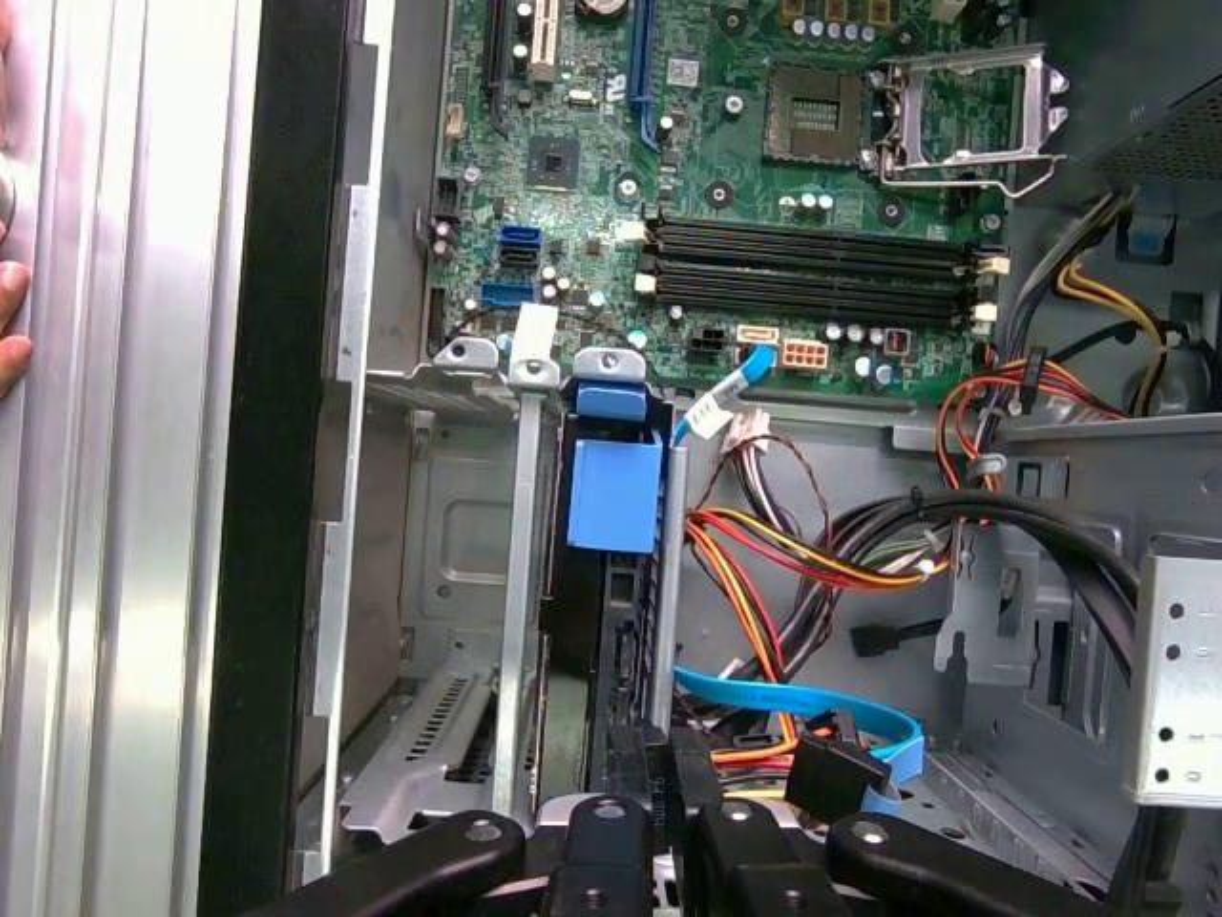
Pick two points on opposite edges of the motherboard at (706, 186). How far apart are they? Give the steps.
Physical span ≈ 24.6 cm
Edge pixels: (438, 170), (1004, 204)
Apparent span = √((1004 − 438)² + (204 − 170)²) = 567 px
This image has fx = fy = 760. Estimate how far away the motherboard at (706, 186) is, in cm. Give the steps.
Depth = focal length × physical span ÷ apparent span = 760 × 24.6 ÷ 567 = 33.0 cm
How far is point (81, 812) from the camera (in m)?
0.34
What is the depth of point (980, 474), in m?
0.30
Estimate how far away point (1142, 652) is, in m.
0.18
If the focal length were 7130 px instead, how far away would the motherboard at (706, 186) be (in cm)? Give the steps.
Depth = focal length × physical span ÷ apparent span = 7130 × 24.6 ÷ 567 = 309.3 cm
